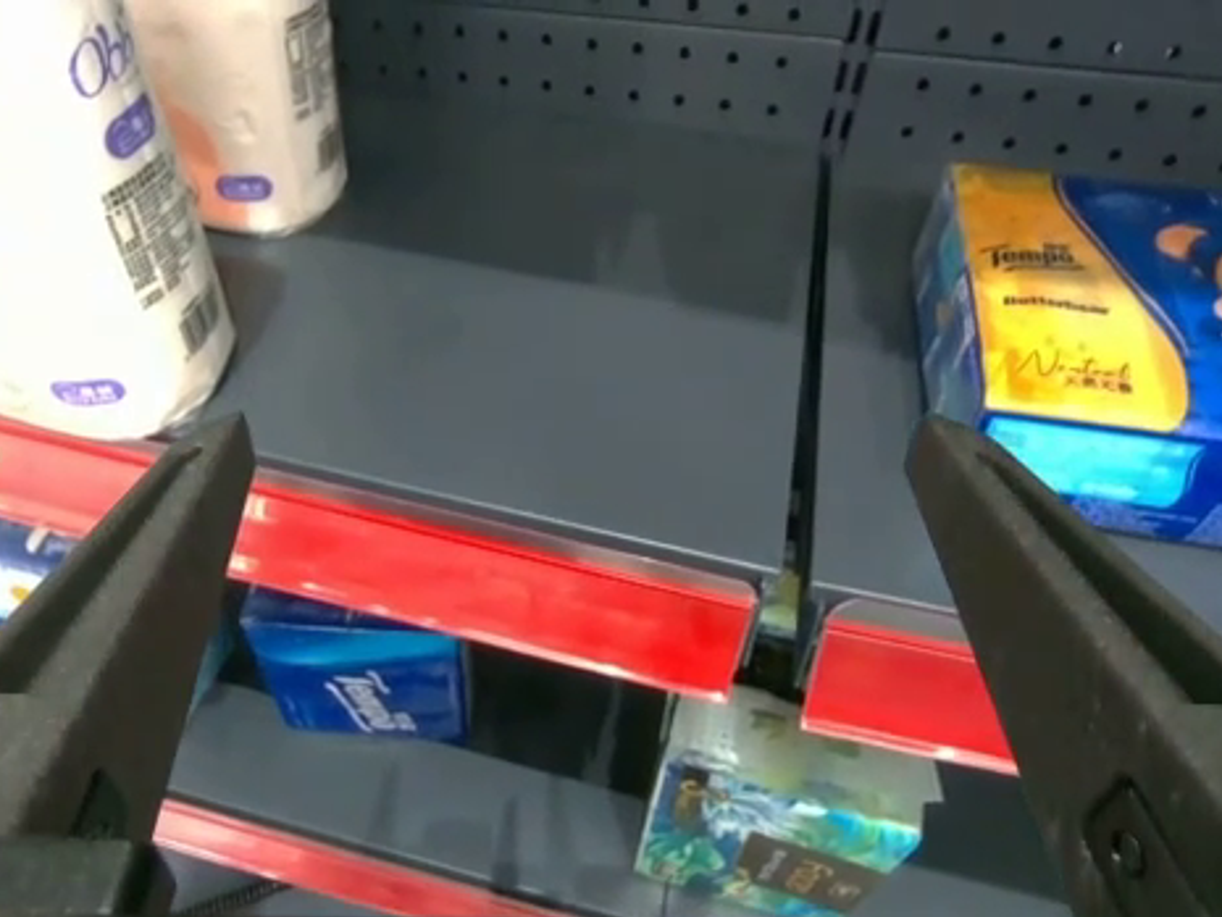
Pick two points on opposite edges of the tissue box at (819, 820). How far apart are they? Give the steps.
True size ~ 13.7 cm
Opposite edges: (660, 770), (913, 850)
Apparent size = sqrt((913 - 660)**2 + (850 - 770)**2) = 265 px
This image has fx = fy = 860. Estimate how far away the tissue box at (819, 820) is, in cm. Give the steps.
Distance = focal length * true size / apparent size = 860 * 13.7 / 265 = 44.5 cm
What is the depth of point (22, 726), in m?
0.074
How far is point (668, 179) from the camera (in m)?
0.445
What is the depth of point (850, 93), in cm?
44.8
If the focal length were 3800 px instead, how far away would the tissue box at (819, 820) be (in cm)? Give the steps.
Distance = focal length * true size / apparent size = 3800 * 13.7 / 265 = 196.5 cm
